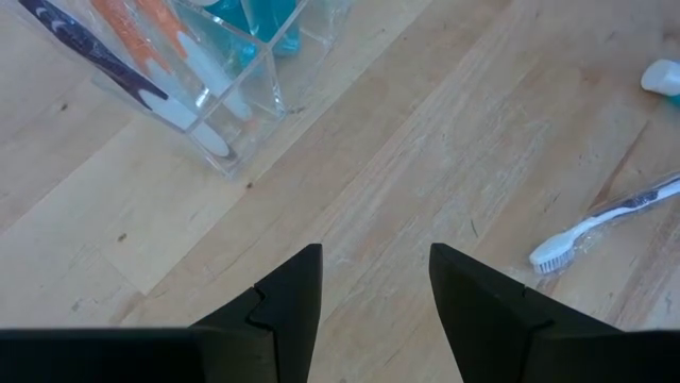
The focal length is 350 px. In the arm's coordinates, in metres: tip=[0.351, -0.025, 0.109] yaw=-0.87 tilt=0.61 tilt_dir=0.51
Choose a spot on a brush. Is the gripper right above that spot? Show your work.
Brush: pixel (550, 256)
Spot straight below the gripper: (336, 268)
Error right in the picture ≈ 0.137 m
Error up in the picture ≈ 0.006 m
Picture right, in the arm's axes = (cos(yaw), sin(yaw)) = (cos(-0.87), sin(-0.87)) = (0.645, -0.764)
Picture up, in the arm's axes = (-sin(yaw), cos(yaw)) = (0.764, 0.645)
Move = error right × picture right + error up × picture up = 0.137 × (0.645, -0.764) + 0.006 × (0.764, 0.645) = (0.093, -0.101) m
New position = tip + move = (0.351, -0.025) + (0.093, -0.101) = (0.444, -0.126) m
Distance to move = √(0.093² + (-0.101)²) = 0.137 m
Lined up (within 0.02 m)? 0.137 ≥ 0.02, so no
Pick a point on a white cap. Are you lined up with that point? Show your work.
White cap: pixel (660, 81)
Spot straight below the gripper: (336, 268)
Error right in the picture ≈ 0.247 m
Error up in the picture ≈ 0.139 m
Picture right, in the arm's axes = (cos(yaw), sin(yaw)) = (cos(-0.87), sin(-0.87)) = (0.645, -0.764)
Picture up, in the arm's axes = (-sin(yaw), cos(yaw)) = (0.764, 0.645)
Move = error right × picture right + error up × picture up = 0.247 × (0.645, -0.764) + 0.139 × (0.764, 0.645) = (0.266, -0.099) m
New position = tip + move = (0.351, -0.025) + (0.266, -0.099) = (0.617, -0.124) m
Distance to move = √(0.266² + (-0.099)²) = 0.284 m
Lined up (within 0.02 m)? 0.284 ≥ 0.02, so no
